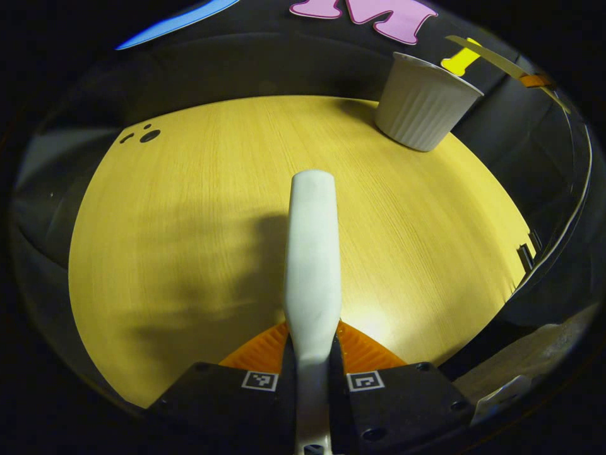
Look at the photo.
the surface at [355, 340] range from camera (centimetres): 10.2
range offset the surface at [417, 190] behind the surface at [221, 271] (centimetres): 10.3
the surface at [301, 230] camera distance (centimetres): 11.9
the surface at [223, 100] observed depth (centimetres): 37.4
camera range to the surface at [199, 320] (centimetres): 16.6
